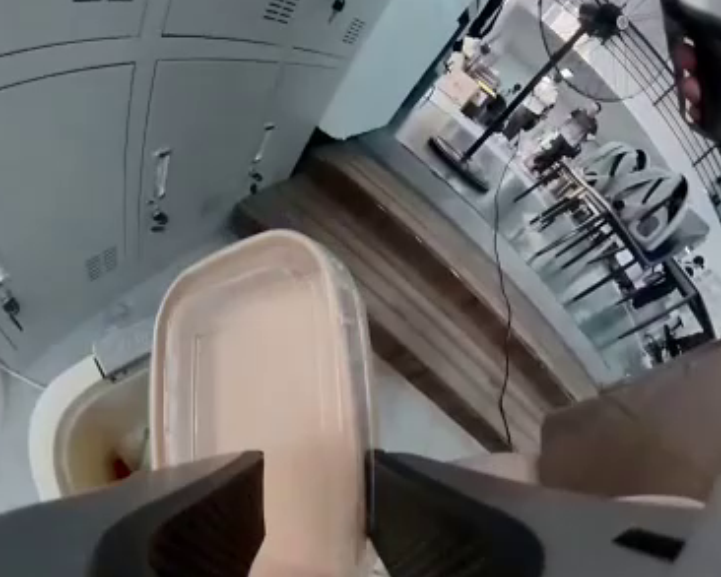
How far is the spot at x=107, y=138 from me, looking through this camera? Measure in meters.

0.277m

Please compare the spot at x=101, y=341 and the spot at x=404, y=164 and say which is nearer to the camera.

the spot at x=101, y=341

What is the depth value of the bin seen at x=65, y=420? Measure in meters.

0.125m

